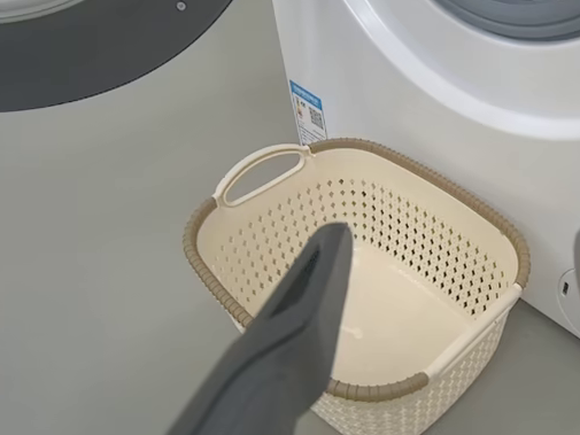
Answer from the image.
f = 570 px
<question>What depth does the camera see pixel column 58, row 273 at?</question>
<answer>27.7 inches</answer>
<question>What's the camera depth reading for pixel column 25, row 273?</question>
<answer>28.0 inches</answer>
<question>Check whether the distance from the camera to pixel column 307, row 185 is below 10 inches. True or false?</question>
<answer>false</answer>
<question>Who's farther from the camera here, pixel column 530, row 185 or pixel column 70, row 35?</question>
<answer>pixel column 70, row 35</answer>
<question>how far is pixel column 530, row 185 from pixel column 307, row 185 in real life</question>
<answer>9.7 inches</answer>
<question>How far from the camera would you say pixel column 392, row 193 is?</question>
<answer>23.3 inches</answer>
